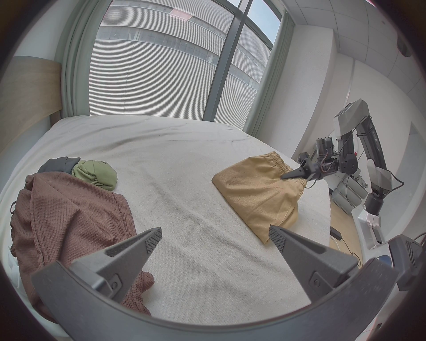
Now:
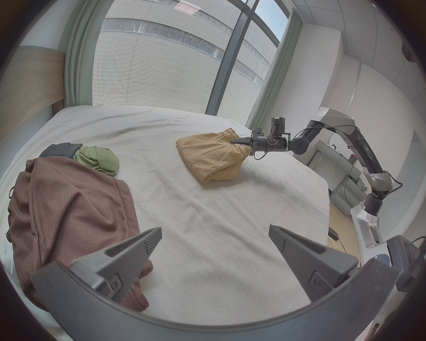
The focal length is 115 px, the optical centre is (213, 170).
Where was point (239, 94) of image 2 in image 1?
[235, 99]
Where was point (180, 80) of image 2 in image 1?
[176, 87]
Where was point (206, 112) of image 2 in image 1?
[203, 118]
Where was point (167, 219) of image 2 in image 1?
[166, 232]
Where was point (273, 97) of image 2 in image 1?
[269, 100]
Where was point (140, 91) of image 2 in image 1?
[136, 100]
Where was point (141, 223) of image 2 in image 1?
hidden
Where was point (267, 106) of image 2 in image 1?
[263, 110]
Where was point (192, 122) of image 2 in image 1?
[189, 129]
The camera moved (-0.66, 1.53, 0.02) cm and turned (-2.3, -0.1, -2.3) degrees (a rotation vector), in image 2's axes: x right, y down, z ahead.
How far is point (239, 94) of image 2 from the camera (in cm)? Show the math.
Match in image 1: (235, 99)
Lens distortion: too large to triangulate
Depth by eye ~ 144.7 cm
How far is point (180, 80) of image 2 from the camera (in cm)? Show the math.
Match in image 1: (176, 87)
Lens distortion: too large to triangulate
Depth by eye ~ 102.3 cm
